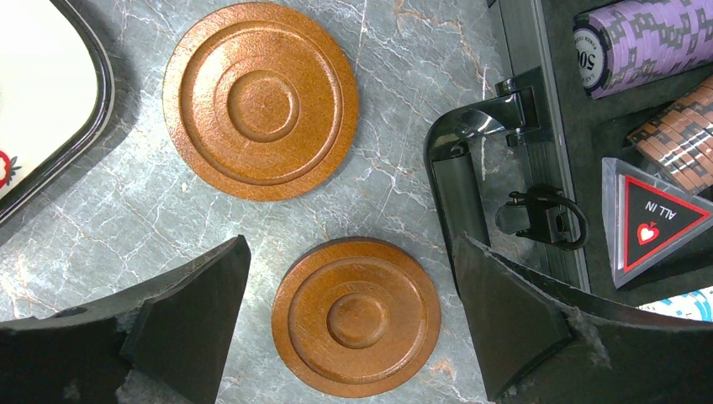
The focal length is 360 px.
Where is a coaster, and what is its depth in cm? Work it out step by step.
Pixel: (357, 306)
Edge pixels: (271, 317), (440, 317)
Apparent span = 440 - 271 = 169 px
Real span ≈ 10.8 cm
Depth = focal length × real span / apparent span = 360 × 10.8 / 169 = 23.0 cm
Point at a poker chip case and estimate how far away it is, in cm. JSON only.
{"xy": [593, 122], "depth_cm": 17.6}
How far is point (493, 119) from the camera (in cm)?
18.7
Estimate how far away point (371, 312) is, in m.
0.237
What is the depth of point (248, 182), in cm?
21.5
